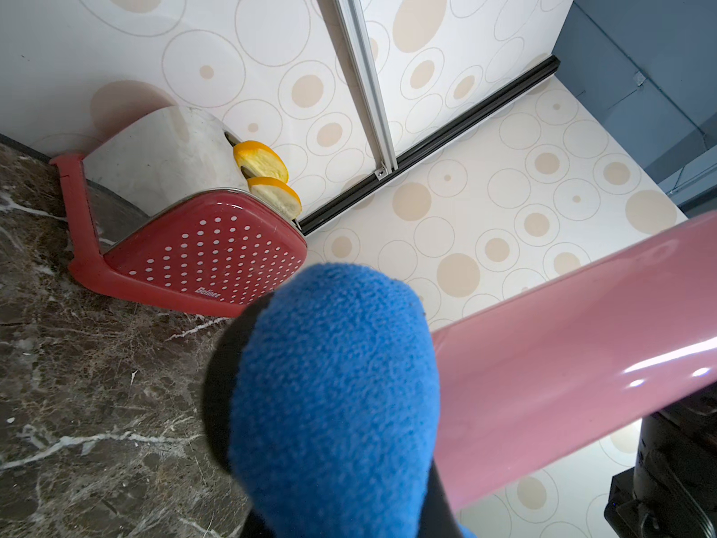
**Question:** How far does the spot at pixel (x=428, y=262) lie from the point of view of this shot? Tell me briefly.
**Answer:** That's 76.2 cm.

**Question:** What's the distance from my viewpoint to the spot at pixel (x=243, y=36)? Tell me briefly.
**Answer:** I'd estimate 42.0 cm.

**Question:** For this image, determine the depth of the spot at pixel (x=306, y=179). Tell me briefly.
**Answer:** 71.8 cm from the camera.

